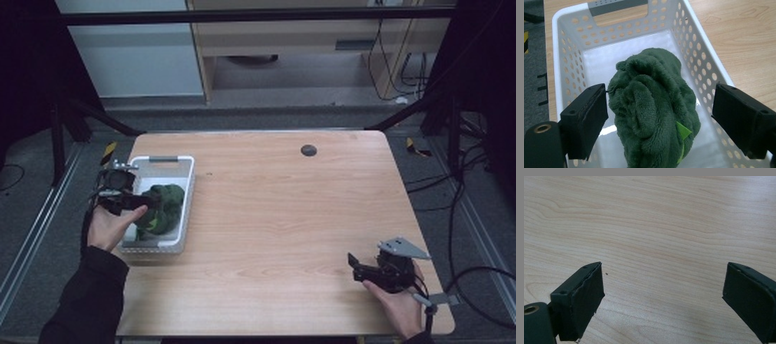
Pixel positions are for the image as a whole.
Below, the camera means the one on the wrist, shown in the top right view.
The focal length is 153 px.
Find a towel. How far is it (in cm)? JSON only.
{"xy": [653, 105], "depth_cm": 12.3}
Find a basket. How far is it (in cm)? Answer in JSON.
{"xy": [702, 59], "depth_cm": 18.4}
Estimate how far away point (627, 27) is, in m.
0.236
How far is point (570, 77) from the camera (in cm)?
17.9
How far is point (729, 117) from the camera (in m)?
0.084
